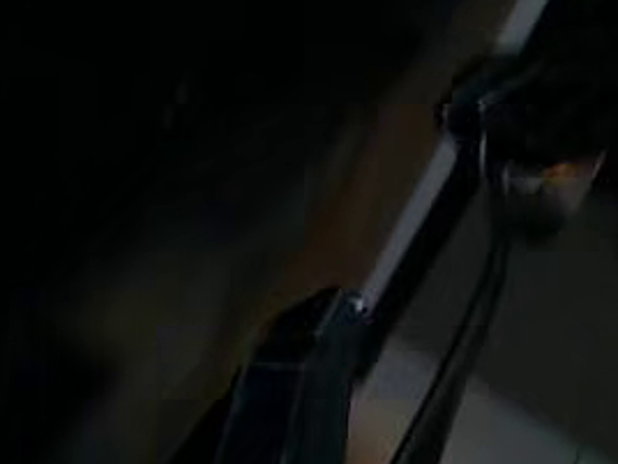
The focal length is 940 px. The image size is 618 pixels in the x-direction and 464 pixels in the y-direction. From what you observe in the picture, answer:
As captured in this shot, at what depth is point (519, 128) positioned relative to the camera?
0.837ft

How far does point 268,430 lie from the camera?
0.083m

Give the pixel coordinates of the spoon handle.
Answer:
(457,356)

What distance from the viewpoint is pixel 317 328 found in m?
0.098

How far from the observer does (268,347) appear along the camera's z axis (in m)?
0.096
